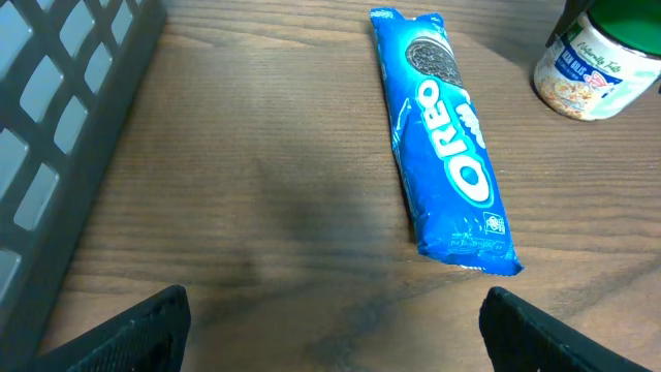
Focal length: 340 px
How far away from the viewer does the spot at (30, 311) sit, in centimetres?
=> 13.9 cm, roughly.
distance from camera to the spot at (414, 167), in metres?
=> The depth is 0.192 m.
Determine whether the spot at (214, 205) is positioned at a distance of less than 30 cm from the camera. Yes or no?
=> yes
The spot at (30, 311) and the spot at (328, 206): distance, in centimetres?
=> About 14.4 cm.
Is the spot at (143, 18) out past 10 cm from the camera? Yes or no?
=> yes
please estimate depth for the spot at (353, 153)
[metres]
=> 0.217 m.
